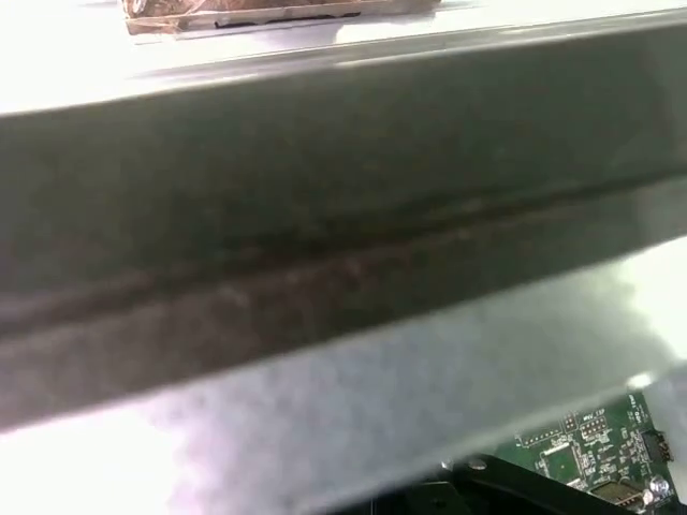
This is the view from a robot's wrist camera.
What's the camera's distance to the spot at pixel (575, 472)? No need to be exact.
18 cm

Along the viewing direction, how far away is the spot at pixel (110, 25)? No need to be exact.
19 cm

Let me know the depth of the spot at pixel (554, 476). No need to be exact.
18 cm

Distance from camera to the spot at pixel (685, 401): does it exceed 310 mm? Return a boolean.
false

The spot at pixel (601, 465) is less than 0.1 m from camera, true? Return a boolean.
false

